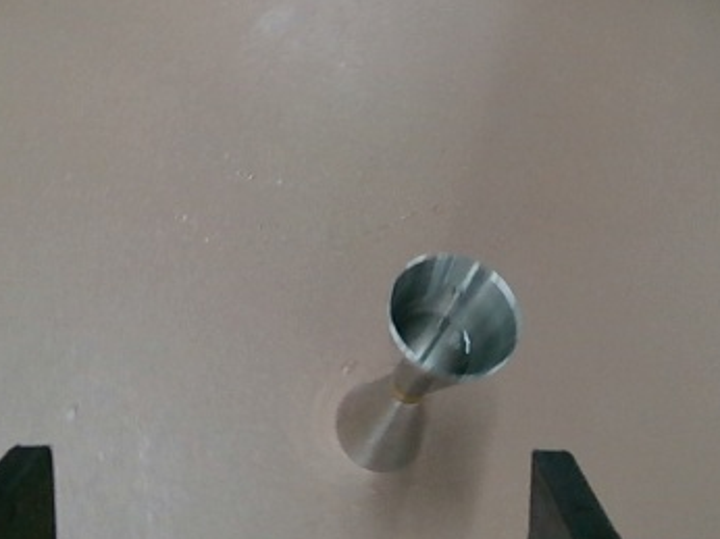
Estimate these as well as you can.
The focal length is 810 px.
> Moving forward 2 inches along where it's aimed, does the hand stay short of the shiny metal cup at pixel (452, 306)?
Yes
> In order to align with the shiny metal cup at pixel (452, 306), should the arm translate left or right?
Right
